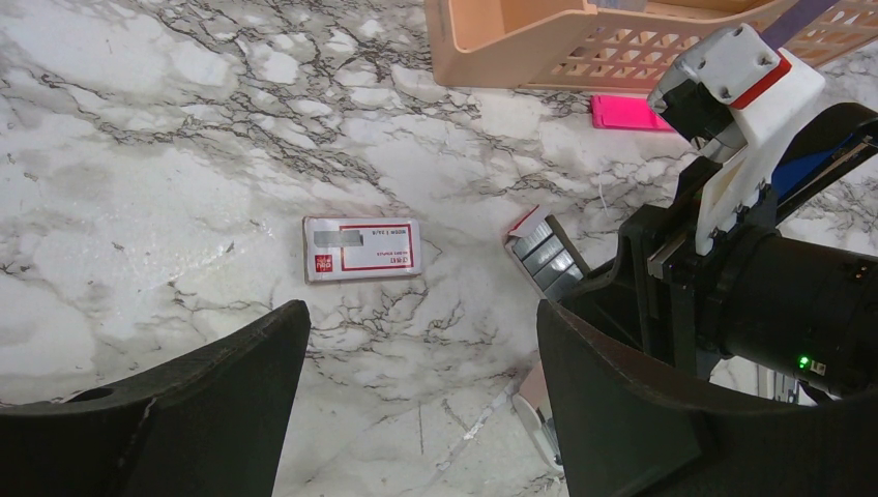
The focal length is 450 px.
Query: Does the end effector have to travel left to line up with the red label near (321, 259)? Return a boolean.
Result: True
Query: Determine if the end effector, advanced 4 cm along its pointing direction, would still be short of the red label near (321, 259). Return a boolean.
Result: True
